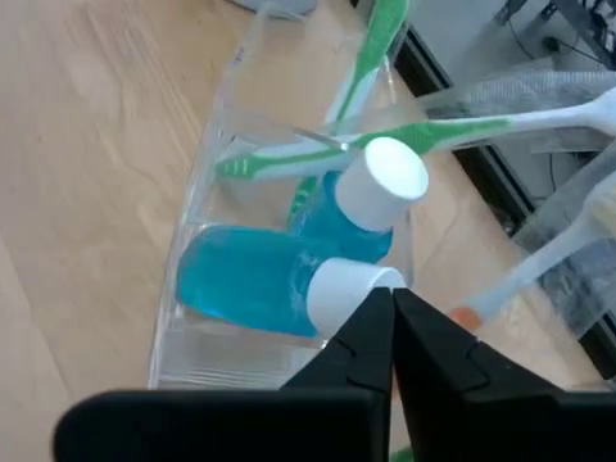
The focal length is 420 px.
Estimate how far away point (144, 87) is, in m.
0.205
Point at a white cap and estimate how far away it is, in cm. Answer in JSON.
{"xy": [381, 184], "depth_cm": 11.6}
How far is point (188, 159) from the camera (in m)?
0.199
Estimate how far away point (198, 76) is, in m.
0.222
